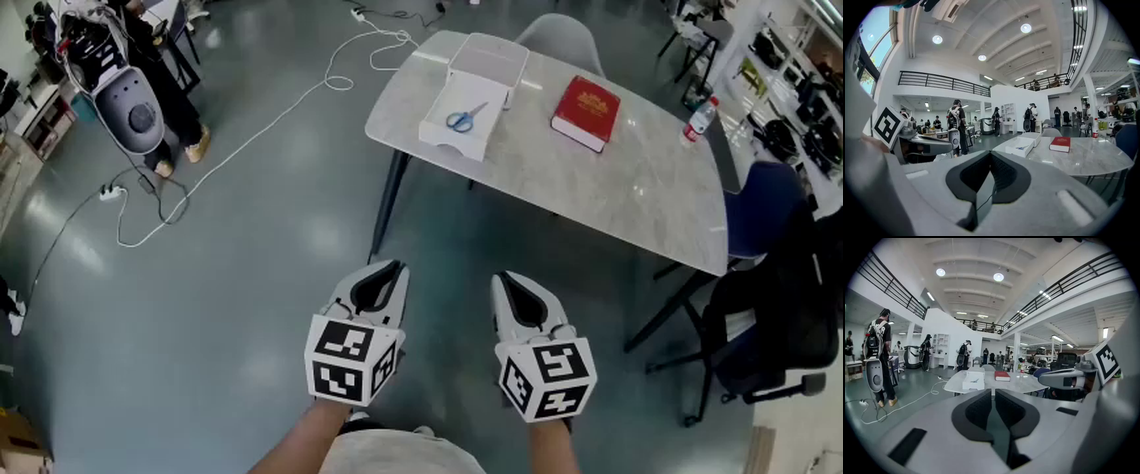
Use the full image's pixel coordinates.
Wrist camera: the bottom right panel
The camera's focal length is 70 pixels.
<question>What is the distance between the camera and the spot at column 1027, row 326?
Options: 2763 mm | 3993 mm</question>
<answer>2763 mm</answer>
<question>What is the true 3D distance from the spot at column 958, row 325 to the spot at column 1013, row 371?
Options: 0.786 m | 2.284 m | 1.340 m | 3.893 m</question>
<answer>3.893 m</answer>
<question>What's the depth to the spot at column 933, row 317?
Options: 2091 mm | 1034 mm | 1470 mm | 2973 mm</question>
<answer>2973 mm</answer>
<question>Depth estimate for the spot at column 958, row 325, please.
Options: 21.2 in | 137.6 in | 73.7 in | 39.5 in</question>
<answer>137.6 in</answer>
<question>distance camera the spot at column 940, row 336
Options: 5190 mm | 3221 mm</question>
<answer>3221 mm</answer>
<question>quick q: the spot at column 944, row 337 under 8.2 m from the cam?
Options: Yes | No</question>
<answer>Yes</answer>
